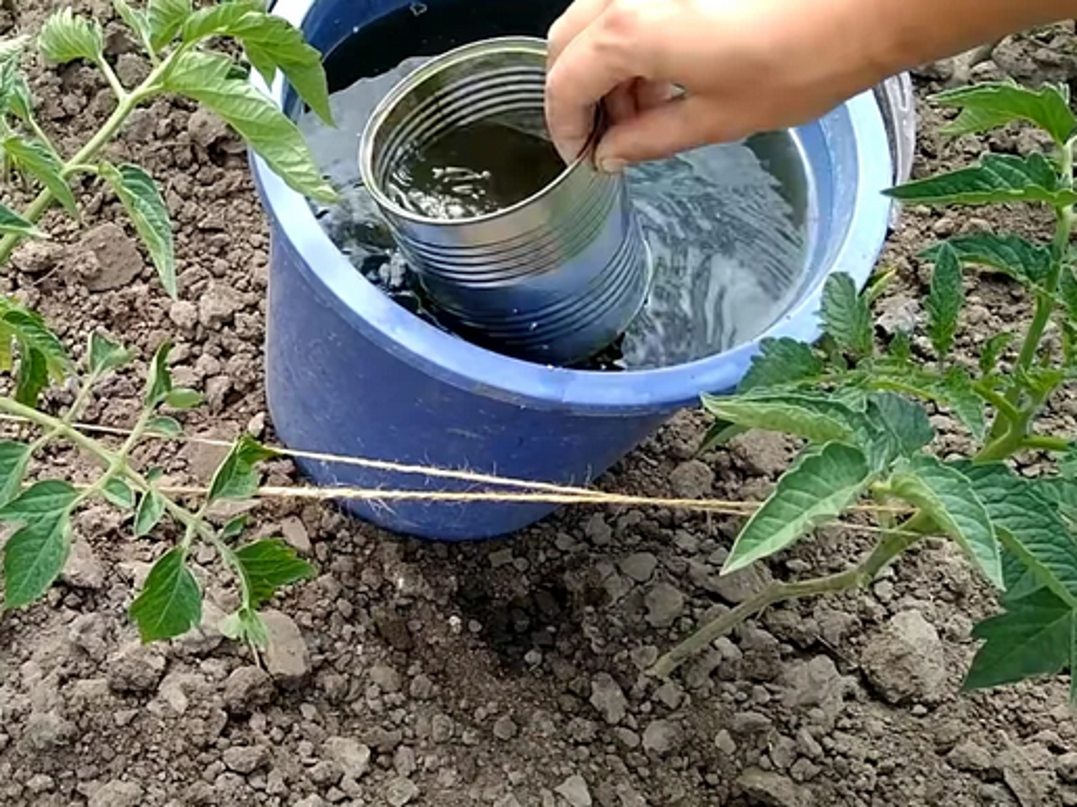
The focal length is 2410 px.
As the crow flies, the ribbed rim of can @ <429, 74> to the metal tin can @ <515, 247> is 11 cm.
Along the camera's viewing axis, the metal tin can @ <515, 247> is 111 cm out.
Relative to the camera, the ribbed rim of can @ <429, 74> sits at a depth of 117 cm.
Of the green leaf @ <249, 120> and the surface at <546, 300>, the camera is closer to the green leaf @ <249, 120>.
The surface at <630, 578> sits 129 cm from the camera.
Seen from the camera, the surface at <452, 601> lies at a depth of 129 cm.
